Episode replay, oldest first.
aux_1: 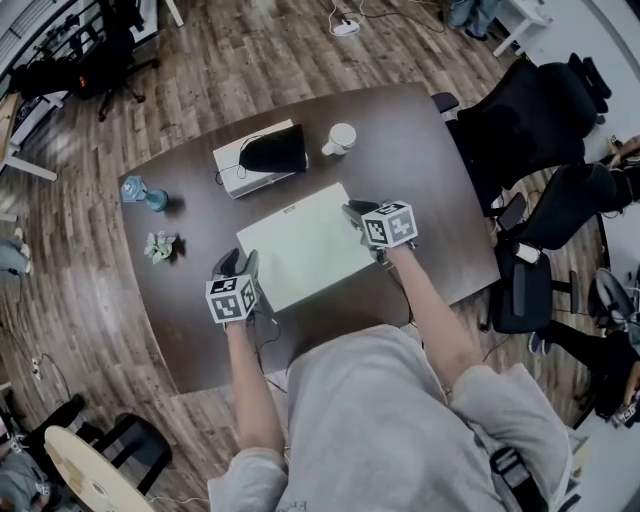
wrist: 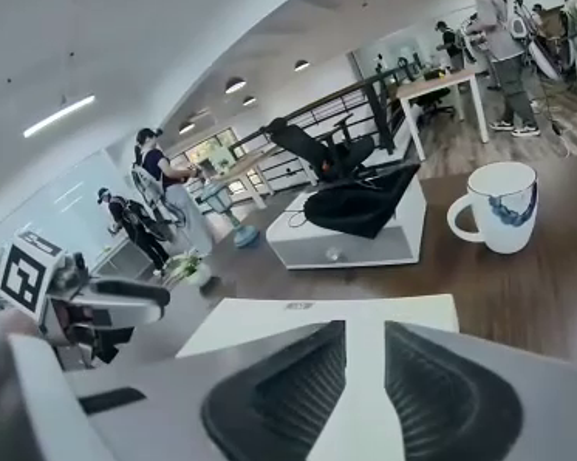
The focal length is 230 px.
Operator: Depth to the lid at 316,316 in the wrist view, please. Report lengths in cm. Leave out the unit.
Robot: 23.2
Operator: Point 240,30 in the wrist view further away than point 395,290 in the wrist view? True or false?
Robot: True.
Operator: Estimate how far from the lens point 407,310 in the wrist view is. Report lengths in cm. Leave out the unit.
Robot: 17.3
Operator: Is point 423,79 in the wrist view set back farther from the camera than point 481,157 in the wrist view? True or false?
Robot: True.
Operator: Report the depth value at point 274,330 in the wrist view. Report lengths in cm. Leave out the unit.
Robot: 25.4
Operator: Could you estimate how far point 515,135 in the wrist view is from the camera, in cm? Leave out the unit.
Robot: 143.0
